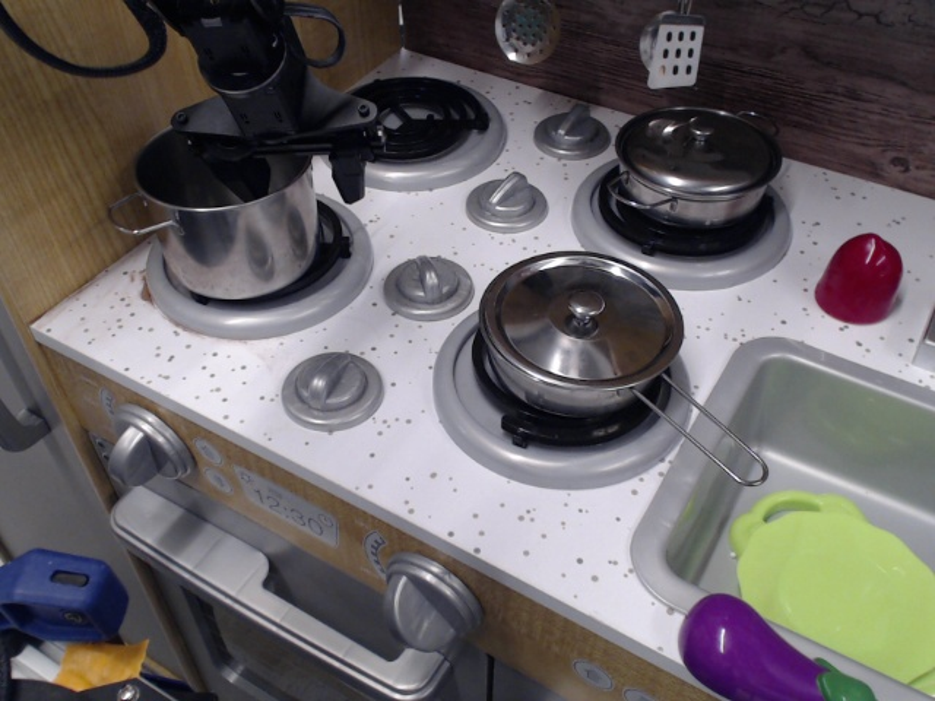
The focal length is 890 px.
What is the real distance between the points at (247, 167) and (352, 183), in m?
0.06
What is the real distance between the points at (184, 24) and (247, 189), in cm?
12.3
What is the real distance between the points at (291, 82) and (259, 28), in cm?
4.6
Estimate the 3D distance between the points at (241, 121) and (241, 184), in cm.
5.3
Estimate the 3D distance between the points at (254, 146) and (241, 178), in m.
0.02
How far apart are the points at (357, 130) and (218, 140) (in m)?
0.07
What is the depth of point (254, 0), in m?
0.35
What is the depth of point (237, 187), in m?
0.47
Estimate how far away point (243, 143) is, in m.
0.45
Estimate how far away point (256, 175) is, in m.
0.48
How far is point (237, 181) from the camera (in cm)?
46.8
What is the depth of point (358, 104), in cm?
43.4
